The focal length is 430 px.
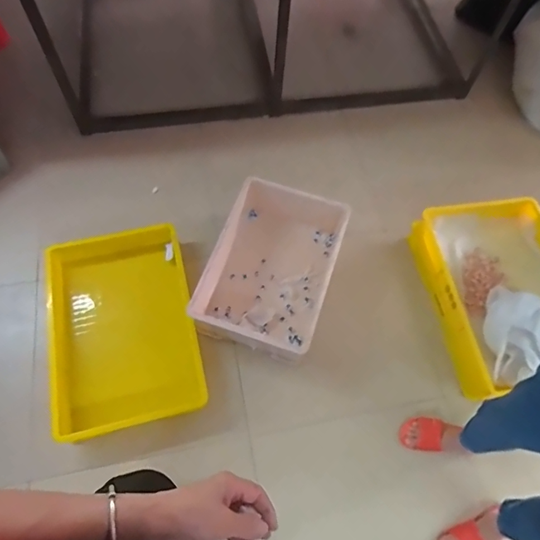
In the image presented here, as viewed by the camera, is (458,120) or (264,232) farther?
(458,120)

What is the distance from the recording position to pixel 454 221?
56.81 inches

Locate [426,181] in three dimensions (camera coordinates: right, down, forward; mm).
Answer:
(642, -363, 1777)

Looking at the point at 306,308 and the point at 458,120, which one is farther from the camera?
the point at 458,120

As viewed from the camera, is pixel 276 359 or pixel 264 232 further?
pixel 264 232

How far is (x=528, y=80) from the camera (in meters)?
1.79

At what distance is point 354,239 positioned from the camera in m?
1.51

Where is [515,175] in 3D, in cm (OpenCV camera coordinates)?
(99.1, -38.2, 175.1)

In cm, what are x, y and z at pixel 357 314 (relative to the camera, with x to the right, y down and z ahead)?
(28.4, 14.5, 139.9)

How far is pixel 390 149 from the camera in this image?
1815mm

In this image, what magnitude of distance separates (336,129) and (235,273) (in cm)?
80.5

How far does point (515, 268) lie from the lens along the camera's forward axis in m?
1.44

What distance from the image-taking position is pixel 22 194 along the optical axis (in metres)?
1.63

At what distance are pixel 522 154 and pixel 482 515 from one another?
137.5 centimetres

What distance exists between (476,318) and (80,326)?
50.68 inches

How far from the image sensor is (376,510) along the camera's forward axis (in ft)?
4.03

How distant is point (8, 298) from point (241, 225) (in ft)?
2.73

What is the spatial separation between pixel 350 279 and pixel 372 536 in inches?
29.37

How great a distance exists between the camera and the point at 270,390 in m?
1.32

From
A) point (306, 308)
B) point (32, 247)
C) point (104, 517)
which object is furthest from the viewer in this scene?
point (32, 247)

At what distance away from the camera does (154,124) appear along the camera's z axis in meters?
1.80

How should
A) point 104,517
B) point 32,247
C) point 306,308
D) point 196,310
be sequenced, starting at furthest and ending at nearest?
point 32,247 → point 306,308 → point 196,310 → point 104,517

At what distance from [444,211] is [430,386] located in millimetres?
564
